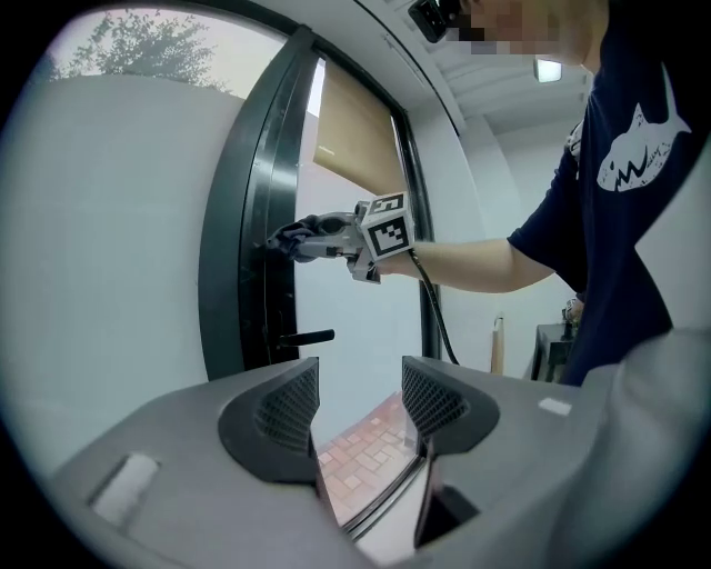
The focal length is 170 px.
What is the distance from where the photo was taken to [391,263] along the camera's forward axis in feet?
0.941

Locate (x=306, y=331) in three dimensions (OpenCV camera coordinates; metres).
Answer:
(-0.120, 0.117, 0.379)

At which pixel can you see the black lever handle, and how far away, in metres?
(309, 337), 0.309 metres

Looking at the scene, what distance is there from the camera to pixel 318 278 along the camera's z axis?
41.9cm

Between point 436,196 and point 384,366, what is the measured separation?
952mm

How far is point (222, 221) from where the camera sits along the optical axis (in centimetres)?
22.0

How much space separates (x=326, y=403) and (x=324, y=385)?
5.8 centimetres

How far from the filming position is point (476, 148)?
105.3 cm

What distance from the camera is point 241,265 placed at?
24.8cm

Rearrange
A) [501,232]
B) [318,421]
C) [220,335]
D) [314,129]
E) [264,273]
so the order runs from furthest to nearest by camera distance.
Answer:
1. [501,232]
2. [314,129]
3. [318,421]
4. [264,273]
5. [220,335]

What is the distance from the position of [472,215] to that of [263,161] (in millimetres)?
964

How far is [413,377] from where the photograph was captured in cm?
7.9

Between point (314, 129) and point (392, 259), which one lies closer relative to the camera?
point (392, 259)

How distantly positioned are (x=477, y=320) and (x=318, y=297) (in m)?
0.831

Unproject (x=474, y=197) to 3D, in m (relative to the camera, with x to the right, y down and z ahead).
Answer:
(0.650, -0.470, 0.756)

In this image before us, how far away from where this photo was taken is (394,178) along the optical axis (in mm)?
749

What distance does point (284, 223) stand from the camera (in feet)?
1.112

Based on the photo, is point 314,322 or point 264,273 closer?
point 264,273
